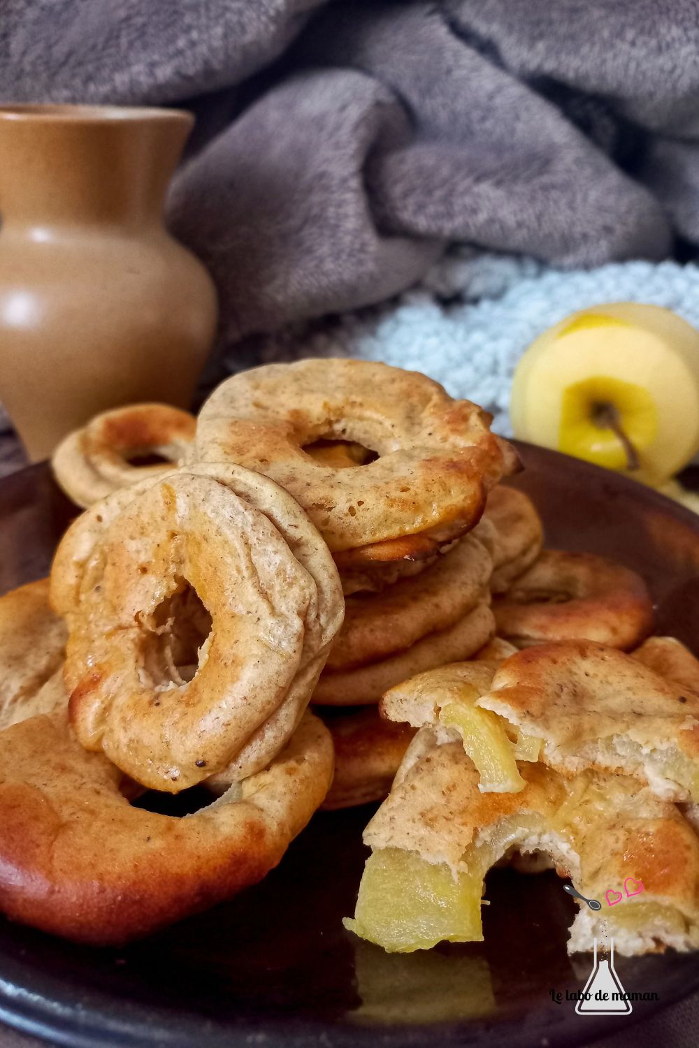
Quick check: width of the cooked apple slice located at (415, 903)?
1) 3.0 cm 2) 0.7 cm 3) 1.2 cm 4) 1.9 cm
1)
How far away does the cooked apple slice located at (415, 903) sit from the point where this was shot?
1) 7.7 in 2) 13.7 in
2)
